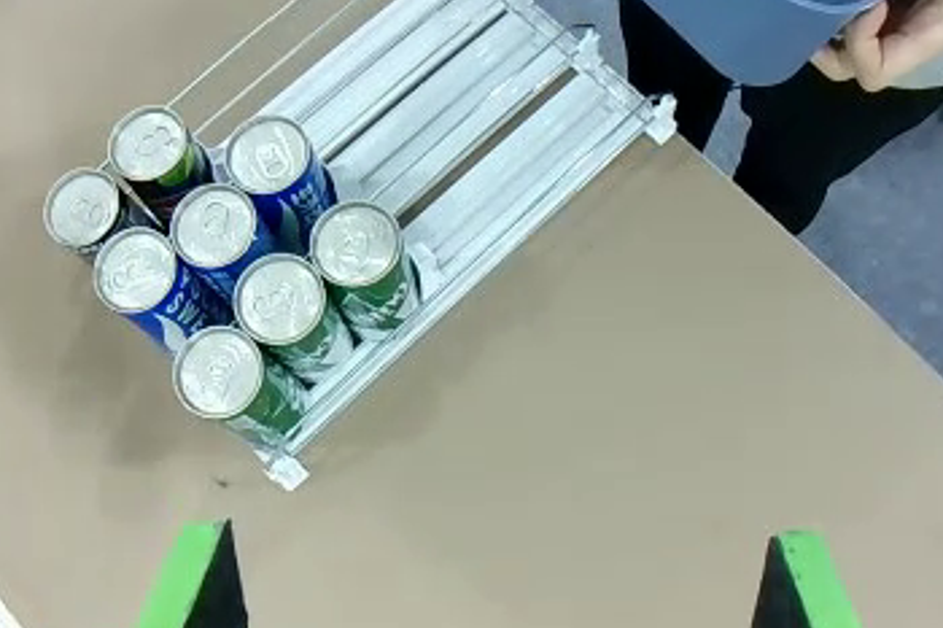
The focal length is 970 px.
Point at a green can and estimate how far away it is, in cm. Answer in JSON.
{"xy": [362, 262], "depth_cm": 53.3}
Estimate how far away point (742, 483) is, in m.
0.629
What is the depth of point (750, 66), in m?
0.446
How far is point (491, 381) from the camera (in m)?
0.654
